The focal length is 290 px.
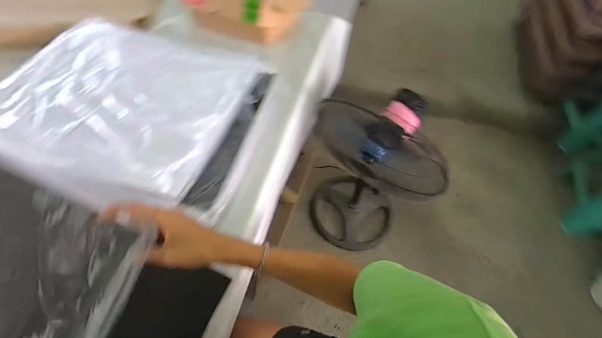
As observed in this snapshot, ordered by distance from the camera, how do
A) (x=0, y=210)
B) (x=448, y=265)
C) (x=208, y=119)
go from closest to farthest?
(x=0, y=210) → (x=208, y=119) → (x=448, y=265)

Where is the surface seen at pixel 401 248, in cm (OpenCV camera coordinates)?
(51.9, 40.8, 150.8)

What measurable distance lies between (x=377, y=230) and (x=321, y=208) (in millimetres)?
298

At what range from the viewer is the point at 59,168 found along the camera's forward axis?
49.5 centimetres

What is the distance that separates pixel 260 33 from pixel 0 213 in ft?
2.405

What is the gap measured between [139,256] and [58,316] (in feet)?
0.302

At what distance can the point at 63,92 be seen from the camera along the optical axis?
64.1cm

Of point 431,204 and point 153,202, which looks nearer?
point 153,202

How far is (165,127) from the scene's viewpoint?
58.9cm

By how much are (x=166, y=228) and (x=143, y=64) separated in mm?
495

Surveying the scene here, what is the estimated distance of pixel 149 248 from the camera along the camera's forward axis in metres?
0.365

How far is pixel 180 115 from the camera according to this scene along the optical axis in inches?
24.08

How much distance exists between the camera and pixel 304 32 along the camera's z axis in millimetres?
828

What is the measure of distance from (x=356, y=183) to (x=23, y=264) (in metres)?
1.280

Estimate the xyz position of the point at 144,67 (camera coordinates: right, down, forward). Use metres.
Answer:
(-0.365, -0.237, 0.682)

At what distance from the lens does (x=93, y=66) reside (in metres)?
0.683

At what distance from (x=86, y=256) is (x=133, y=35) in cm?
62.1

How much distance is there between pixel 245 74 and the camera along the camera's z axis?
680 mm

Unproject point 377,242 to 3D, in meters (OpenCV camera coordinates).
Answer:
(0.380, 0.367, 1.460)

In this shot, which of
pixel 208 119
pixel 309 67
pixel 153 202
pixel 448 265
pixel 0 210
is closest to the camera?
pixel 0 210

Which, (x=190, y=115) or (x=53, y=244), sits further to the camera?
(x=190, y=115)

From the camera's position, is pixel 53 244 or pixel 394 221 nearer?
pixel 53 244

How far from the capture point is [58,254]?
0.330m
